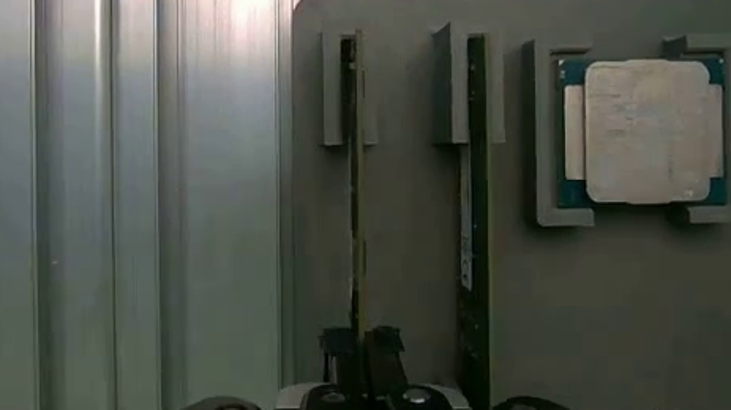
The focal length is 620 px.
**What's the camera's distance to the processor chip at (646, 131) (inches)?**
I'd estimate 7.3 inches.

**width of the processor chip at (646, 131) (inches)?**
Around 1.5 inches across.

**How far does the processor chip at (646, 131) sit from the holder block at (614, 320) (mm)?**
Around 62 millimeters.

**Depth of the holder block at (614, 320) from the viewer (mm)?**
Roughly 198 millimeters.

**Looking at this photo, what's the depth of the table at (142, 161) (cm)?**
Roughly 20.3 centimeters from the viewpoint.

